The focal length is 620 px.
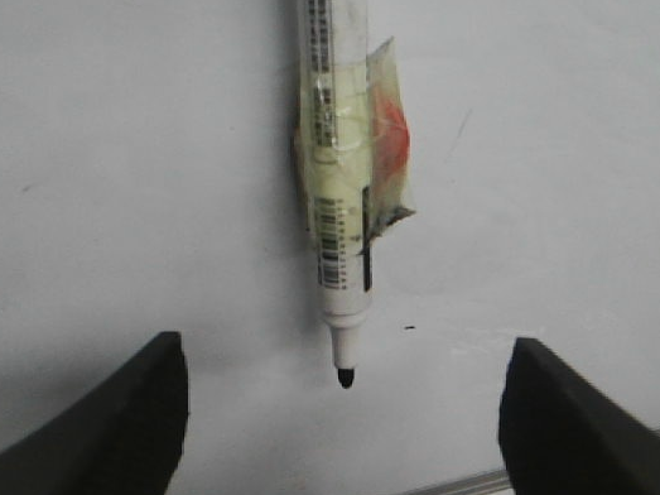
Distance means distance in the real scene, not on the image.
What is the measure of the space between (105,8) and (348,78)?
0.191 feet

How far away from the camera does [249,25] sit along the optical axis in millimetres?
146

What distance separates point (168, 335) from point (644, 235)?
0.490 feet

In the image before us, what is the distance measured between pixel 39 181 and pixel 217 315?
0.058 m

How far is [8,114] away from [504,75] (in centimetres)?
12.2

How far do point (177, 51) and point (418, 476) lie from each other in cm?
16.0

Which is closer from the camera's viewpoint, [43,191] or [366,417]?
[43,191]

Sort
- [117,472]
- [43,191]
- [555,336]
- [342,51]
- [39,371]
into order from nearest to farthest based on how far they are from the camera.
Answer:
[117,472] → [342,51] → [43,191] → [39,371] → [555,336]

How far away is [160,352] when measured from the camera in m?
0.101

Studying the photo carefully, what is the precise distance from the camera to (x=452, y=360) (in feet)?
0.656

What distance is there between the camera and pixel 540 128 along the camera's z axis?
0.169m

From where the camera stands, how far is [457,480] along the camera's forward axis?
0.738ft

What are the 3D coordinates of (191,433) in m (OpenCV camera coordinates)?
(-0.042, 0.056, 0.196)

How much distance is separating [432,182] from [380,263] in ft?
0.092

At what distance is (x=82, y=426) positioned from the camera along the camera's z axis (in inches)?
3.22

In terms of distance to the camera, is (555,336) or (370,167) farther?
(555,336)

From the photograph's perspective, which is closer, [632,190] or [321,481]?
[632,190]

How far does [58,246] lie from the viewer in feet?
0.534

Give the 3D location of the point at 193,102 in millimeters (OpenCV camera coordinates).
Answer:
(-33, -35, 152)

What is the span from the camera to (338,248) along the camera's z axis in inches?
5.81

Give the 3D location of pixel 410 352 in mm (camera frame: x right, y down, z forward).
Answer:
(25, 33, 196)

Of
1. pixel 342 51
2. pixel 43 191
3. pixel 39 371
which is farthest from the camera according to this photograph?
pixel 39 371

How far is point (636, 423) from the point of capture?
0.287 ft
